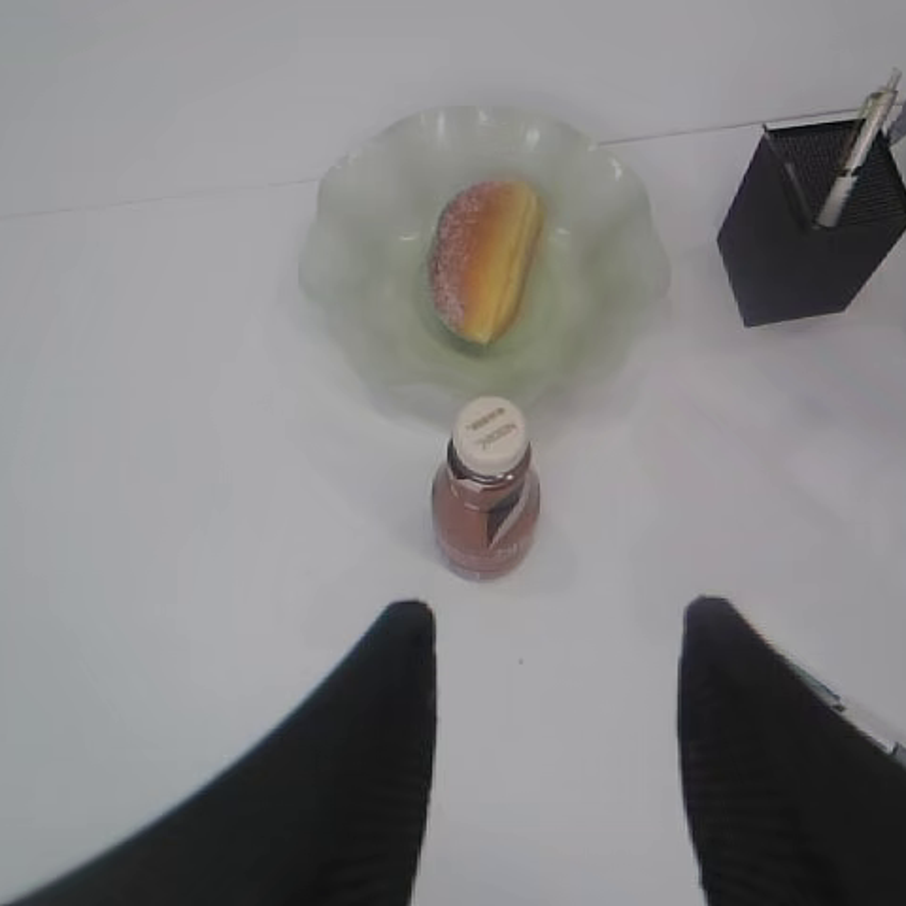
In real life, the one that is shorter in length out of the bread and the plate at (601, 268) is the bread.
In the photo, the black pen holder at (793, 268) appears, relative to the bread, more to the right.
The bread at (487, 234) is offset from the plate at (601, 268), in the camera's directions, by 70 millimetres left, 12 millimetres up and 47 millimetres back.
